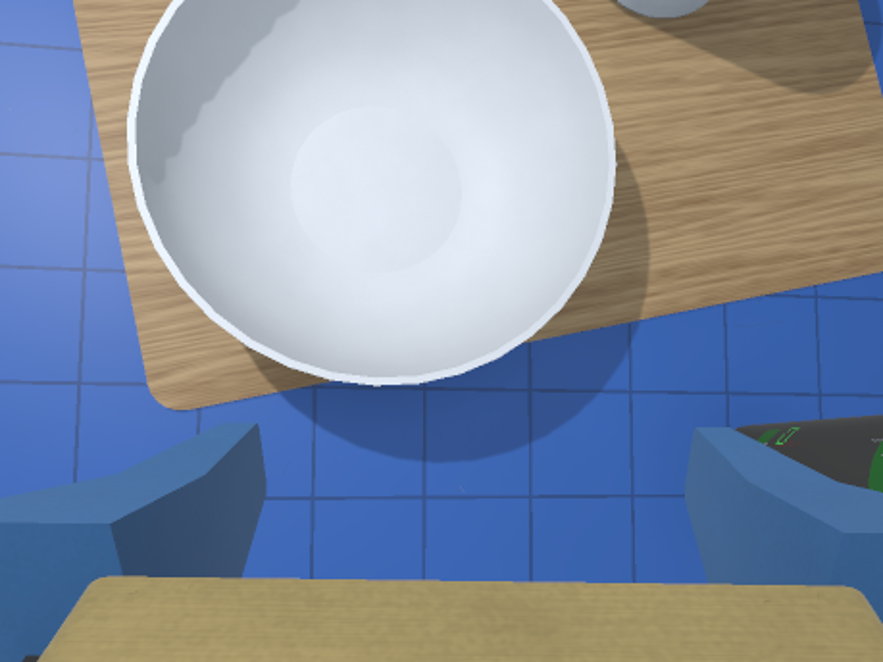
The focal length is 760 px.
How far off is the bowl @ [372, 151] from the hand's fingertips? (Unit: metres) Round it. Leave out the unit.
0.25
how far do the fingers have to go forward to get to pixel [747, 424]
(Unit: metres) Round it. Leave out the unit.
0.22
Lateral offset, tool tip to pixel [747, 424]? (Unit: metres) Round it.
right by 0.13
